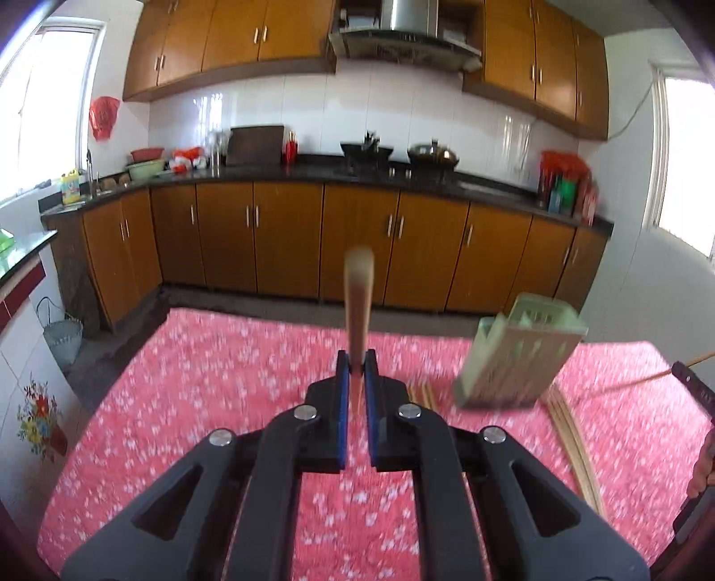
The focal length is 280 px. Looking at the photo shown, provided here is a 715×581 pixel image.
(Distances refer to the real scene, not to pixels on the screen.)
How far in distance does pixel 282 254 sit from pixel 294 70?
1.242 metres

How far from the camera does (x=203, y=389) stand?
290 mm

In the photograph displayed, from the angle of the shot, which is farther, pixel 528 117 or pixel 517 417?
pixel 528 117

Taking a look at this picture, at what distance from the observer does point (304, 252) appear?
1458 mm

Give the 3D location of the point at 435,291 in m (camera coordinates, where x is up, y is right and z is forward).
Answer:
(0.006, 0.458, 1.548)

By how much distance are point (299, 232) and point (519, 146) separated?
5.635ft

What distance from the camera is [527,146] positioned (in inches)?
61.62

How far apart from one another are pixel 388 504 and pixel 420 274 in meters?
1.370

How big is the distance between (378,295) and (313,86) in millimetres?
1487

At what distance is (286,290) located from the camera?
1.582 m

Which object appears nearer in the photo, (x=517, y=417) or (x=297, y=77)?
(x=517, y=417)

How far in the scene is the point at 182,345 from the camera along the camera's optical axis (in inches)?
13.59

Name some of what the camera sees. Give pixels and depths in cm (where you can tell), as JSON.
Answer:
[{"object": "kitchen floor before brown cabinets", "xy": [298, 310], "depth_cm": 157.1}, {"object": "perforated pale green utensil holder", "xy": [519, 358], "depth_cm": 25.7}, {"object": "red floral cloth", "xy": [201, 393], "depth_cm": 28.3}, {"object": "wooden chopstick", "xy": [359, 295]}]

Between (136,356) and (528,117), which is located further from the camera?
(528,117)

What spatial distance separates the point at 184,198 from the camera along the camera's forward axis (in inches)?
51.60

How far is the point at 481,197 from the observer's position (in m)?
1.303

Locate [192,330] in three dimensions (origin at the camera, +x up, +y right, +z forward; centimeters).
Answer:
(-6.0, -25.9, 37.8)

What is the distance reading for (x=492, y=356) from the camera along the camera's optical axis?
0.850ft
